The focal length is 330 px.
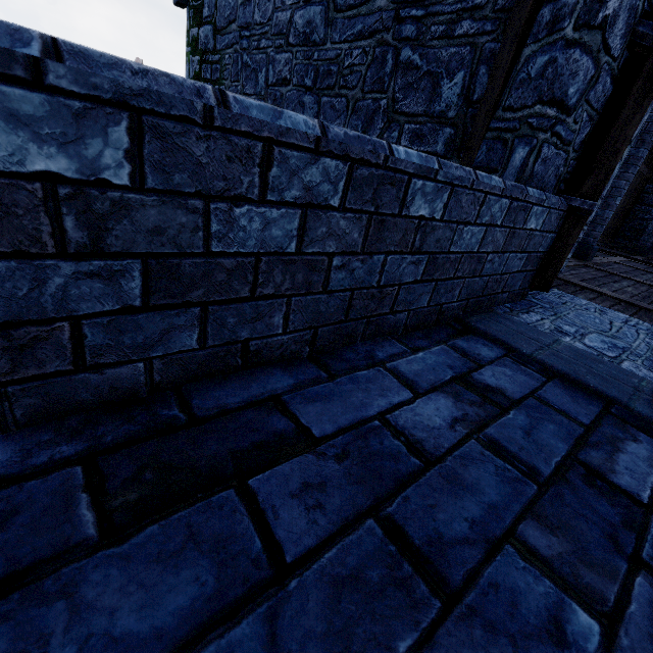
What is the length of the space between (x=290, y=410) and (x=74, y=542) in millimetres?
737

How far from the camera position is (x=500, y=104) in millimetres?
2432

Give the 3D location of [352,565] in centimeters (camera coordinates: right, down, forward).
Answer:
(7, 61, 83)

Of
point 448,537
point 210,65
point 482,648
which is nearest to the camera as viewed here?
point 482,648

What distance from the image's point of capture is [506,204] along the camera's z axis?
221cm

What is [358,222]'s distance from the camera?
1459 mm

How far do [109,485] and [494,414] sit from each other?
62.0 inches

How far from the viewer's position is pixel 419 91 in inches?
123

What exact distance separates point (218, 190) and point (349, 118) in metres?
3.51

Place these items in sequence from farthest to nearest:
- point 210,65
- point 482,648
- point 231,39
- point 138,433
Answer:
1. point 210,65
2. point 231,39
3. point 138,433
4. point 482,648

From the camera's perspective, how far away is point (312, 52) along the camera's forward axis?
13.6ft

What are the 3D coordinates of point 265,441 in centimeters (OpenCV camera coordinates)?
(-22, 41, 117)

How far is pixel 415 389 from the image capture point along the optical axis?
1647 millimetres

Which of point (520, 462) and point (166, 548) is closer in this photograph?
point (166, 548)

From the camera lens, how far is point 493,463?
1.26 m

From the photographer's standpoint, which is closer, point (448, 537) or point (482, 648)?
point (482, 648)

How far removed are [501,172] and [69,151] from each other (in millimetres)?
2702

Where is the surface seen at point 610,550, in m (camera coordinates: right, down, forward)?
(0.92, 0.72, 1.05)

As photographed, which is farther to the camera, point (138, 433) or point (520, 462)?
point (520, 462)

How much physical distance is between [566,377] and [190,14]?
9.24 m

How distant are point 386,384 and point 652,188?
20137mm

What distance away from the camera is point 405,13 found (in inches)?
123

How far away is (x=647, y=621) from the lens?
2.86ft
